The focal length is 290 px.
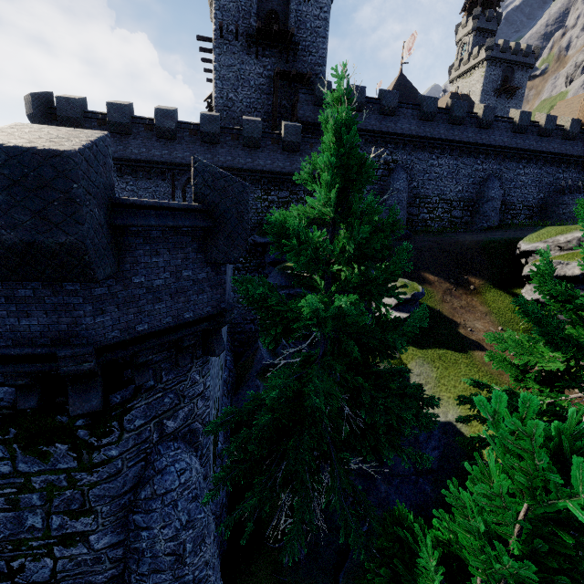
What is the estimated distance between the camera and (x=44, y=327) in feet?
16.0

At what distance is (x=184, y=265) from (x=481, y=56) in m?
76.8

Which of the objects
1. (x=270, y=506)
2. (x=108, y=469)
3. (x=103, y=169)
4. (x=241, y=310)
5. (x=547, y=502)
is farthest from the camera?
(x=241, y=310)

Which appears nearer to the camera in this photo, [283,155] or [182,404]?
[182,404]

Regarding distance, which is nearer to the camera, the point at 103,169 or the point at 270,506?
the point at 103,169

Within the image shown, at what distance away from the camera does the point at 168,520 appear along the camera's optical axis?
22.3 feet

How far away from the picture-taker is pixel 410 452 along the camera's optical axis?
725cm

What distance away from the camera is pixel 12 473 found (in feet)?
19.1

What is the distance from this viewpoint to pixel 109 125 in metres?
19.9

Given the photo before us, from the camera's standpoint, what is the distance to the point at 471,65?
5812cm

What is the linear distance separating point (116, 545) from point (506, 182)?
39.2m

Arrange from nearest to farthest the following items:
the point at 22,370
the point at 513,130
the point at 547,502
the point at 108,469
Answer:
the point at 547,502 < the point at 22,370 < the point at 108,469 < the point at 513,130

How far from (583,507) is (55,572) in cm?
992

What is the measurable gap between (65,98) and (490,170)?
36407 millimetres

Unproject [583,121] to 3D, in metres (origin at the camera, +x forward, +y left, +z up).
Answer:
(28.69, -28.64, 16.72)

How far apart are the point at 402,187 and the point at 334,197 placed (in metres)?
24.0

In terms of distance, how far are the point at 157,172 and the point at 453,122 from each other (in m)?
26.3

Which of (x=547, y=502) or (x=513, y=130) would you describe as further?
(x=513, y=130)

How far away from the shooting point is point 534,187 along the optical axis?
3091 cm

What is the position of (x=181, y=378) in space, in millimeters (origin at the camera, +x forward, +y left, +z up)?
(7422, 2818, -2192)

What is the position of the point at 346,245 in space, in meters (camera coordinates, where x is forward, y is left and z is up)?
(6.51, -1.21, 1.03)

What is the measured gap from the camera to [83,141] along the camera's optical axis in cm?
412

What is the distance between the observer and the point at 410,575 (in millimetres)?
2863
